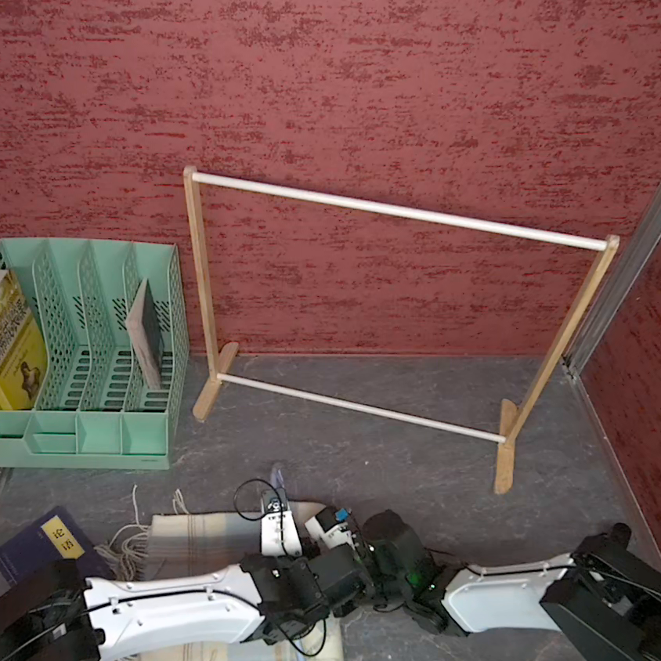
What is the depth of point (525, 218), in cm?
101.7
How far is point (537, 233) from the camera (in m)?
0.764
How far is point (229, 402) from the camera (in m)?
1.163
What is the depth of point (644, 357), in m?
1.048
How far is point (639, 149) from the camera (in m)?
0.917
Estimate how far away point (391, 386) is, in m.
1.188
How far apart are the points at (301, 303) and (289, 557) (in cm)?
59.7
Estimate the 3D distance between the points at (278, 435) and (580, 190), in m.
0.685
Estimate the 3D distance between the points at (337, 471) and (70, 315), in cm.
63.9
